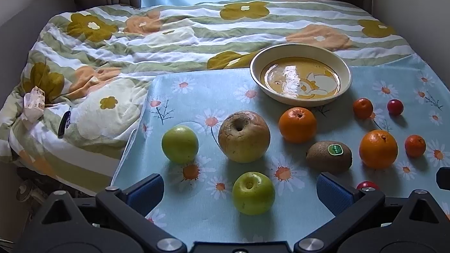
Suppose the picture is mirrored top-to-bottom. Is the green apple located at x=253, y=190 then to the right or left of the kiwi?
Left.
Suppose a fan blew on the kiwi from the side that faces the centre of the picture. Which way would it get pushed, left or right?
Right.
